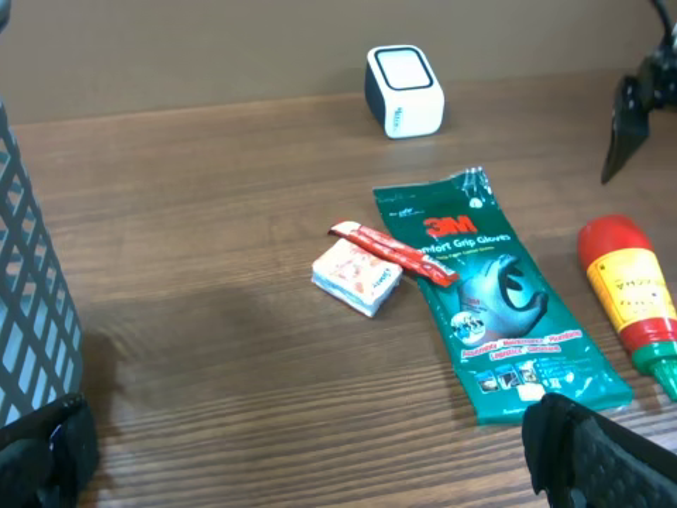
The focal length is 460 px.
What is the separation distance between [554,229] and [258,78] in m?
0.478

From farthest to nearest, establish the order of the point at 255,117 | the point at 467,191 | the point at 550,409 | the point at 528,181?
the point at 255,117
the point at 528,181
the point at 467,191
the point at 550,409

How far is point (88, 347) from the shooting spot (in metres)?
0.395

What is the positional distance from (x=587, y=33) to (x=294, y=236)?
2.217 ft

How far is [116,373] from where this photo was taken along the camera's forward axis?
0.379 meters

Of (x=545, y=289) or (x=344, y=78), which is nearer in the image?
(x=545, y=289)

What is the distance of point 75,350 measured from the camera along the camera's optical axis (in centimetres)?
33.9

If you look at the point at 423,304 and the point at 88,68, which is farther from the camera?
the point at 88,68

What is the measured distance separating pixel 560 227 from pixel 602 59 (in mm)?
507

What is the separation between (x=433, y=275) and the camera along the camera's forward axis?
17.56 inches

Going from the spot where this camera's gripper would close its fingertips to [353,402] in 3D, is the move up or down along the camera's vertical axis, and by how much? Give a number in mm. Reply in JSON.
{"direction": "down", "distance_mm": 87}

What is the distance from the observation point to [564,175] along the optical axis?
0.622 metres

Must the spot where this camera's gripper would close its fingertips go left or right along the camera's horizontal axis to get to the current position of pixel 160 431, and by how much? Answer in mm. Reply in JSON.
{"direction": "left", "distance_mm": 133}

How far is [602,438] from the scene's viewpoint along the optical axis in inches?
3.01

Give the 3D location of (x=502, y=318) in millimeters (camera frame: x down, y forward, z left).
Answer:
(59, 425, -150)

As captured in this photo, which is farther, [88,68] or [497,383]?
[88,68]

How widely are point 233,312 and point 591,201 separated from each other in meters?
0.460

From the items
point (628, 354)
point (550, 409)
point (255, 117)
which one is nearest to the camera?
point (550, 409)

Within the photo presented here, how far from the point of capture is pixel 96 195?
545mm

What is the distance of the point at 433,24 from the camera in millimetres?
724

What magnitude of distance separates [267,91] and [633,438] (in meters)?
0.730

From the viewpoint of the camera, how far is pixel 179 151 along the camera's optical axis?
0.617 m

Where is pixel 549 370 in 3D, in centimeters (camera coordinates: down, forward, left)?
(9.7, 38.9, -17.6)

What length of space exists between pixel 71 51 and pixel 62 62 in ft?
0.070

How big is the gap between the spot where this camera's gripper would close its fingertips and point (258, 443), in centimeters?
28.0

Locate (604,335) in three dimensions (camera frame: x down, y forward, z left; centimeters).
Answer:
(7.6, 43.8, -24.9)

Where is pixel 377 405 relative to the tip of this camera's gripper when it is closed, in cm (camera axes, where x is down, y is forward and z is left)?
(9.0, 27.9, -3.6)
